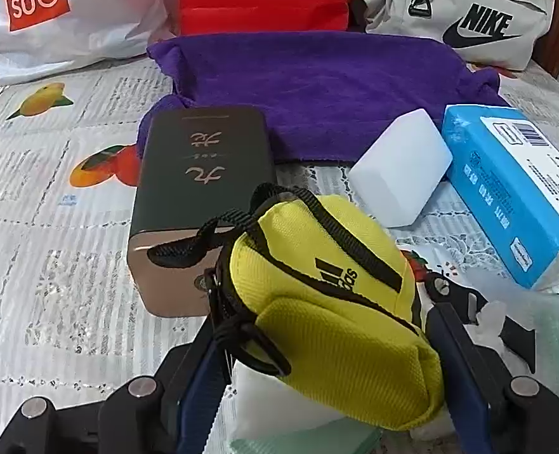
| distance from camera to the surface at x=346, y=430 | 6.4 inches |
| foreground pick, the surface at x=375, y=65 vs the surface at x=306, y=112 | the surface at x=306, y=112 |
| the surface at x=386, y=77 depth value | 16.7 inches |
